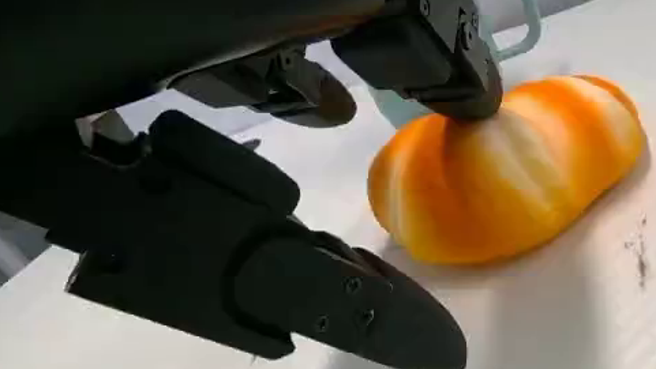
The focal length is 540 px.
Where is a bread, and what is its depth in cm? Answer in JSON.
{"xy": [514, 176], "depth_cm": 16.9}
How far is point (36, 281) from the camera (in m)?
0.46
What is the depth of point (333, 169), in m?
0.35
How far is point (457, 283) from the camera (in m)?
0.19
